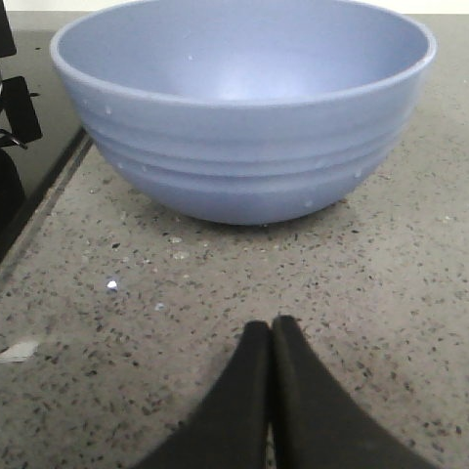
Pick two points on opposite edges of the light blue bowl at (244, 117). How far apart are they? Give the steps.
True span ~ 11.8 cm
Edge pixels: (77, 112), (410, 112)
Span in pixels = 410 - 77 = 333 px
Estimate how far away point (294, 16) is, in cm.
23.5
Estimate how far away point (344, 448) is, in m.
0.064
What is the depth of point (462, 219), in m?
0.223
